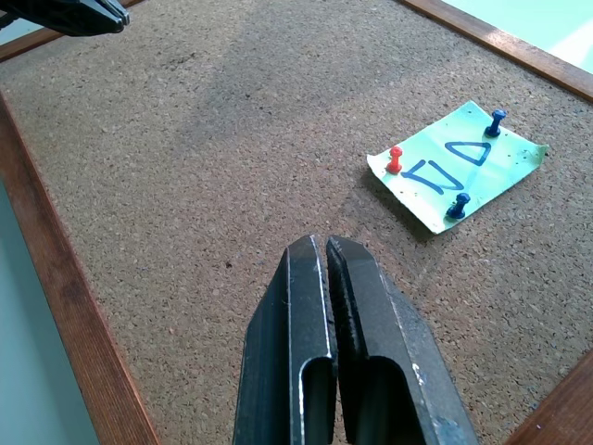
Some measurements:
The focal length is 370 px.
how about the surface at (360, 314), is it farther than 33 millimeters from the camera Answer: yes
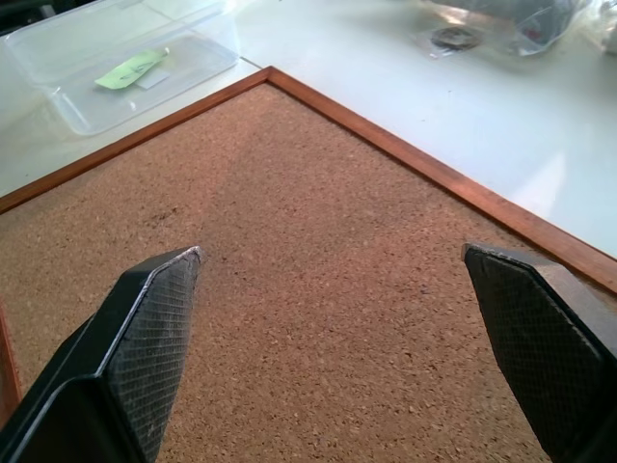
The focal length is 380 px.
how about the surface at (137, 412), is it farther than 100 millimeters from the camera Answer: no
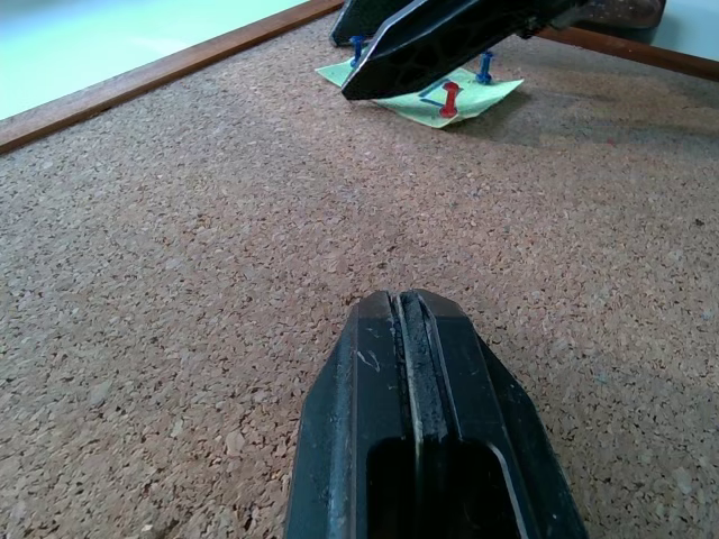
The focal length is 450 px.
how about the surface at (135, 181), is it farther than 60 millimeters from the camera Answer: yes
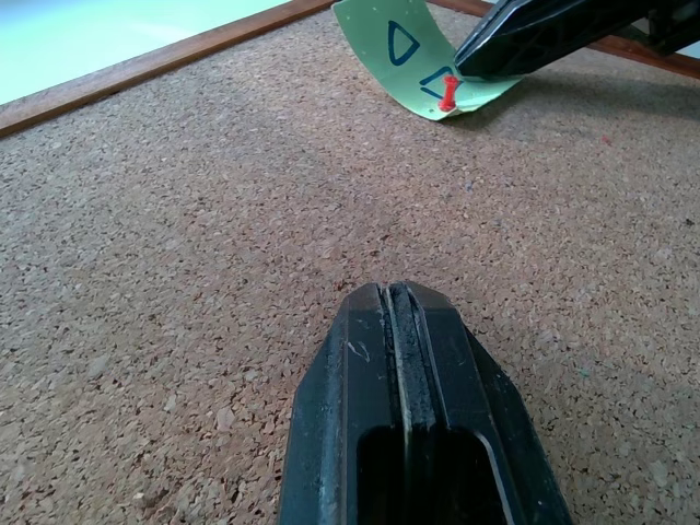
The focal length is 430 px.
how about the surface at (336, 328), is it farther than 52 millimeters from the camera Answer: yes
